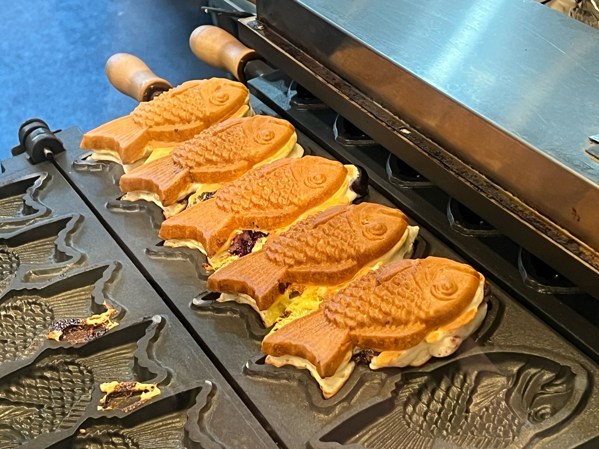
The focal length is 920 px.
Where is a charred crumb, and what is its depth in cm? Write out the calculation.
Position in the image: (77, 330)
Endpoints: (50, 328), (106, 331)
Apparent size = sqrt((106 - 50)**2 + (331 - 328)**2) = 56 px
True size ~ 3.9 cm
Distance from the camera = focal length * true size / apparent size = 920 * 3.9 / 56 = 64.1 cm
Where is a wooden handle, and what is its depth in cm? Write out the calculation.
Position in the image: (221, 49)
Endpoints: (191, 33), (244, 63)
Apparent size = sqrt((244 - 191)**2 + (63 - 33)**2) = 61 px
True size ~ 5.6 cm
Distance from the camera = focal length * true size / apparent size = 920 * 5.6 / 61 = 84.5 cm
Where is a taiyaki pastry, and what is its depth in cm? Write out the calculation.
Position in the image: (384, 321)
Endpoints: (265, 361), (482, 287)
Apparent size = sqrt((482 - 265)**2 + (361 - 287)**2) = 229 px
True size ~ 14.5 cm
Distance from the camera = focal length * true size / apparent size = 920 * 14.5 / 229 = 58.3 cm
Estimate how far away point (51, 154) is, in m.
0.79
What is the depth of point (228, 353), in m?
0.61
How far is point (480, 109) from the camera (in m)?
0.57
